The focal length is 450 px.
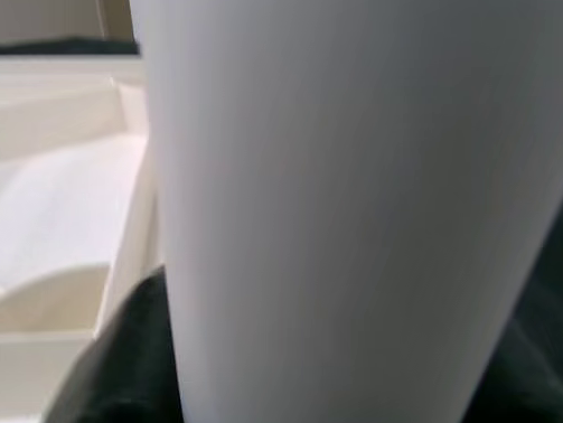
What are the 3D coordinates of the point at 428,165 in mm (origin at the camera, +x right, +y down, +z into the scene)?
(14, -4, 43)

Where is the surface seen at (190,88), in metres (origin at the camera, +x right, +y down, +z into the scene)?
(-0.009, -0.013, 0.046)

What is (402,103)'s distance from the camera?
40mm

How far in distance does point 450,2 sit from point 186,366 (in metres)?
0.049

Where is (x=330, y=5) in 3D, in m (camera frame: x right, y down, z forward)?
(0.004, -0.017, 0.037)

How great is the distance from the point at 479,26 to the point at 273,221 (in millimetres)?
25

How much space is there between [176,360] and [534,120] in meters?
0.050

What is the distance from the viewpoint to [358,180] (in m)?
0.044

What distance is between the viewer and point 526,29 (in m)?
0.038

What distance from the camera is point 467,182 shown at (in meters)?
0.044

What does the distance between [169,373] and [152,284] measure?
18mm

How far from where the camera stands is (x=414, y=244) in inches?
1.85

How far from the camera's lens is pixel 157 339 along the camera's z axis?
62 millimetres

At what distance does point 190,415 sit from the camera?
0.058m

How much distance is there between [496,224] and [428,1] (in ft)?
0.079

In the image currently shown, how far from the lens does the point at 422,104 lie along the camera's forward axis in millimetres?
40

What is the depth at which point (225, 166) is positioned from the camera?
0.047 m

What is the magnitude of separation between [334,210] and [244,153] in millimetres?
11
